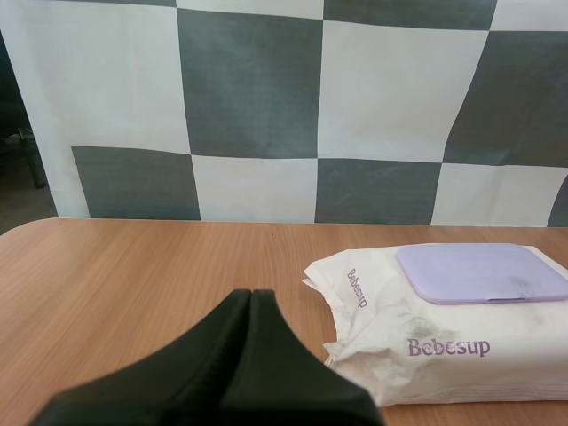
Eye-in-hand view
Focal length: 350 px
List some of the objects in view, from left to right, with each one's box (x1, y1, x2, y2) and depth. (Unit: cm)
- black and white checkered cloth: [0, 0, 568, 226]; 38.2 cm
- white wet wipes pack: [304, 247, 568, 406]; 20.5 cm

